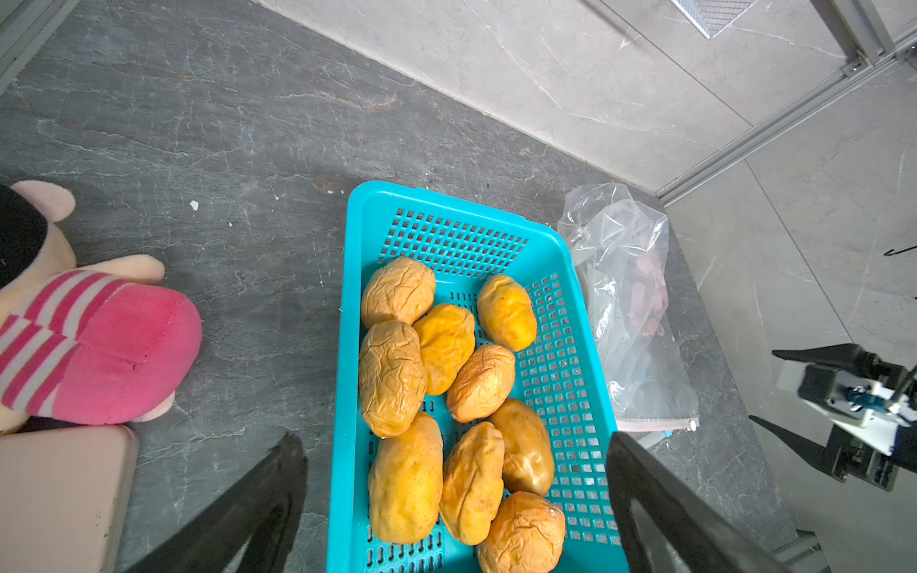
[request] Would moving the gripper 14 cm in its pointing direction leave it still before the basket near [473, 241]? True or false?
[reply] true
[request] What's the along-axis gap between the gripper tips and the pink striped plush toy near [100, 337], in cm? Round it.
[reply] Roughly 9 cm.
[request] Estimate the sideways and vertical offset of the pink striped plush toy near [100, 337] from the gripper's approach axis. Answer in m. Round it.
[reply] Move the gripper 0.22 m to the left and 0.03 m down.
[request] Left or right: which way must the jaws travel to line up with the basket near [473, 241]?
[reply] For the basket near [473, 241], it's right.
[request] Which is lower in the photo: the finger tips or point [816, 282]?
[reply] In the photo, the finger tips appear lower than point [816, 282].
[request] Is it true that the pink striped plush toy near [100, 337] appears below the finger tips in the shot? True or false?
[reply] False.
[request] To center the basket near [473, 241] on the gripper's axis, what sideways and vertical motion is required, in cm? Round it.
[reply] To line the gripper up with the basket near [473, 241] in its own frame, it should move 2 cm to the right and 5 cm down.
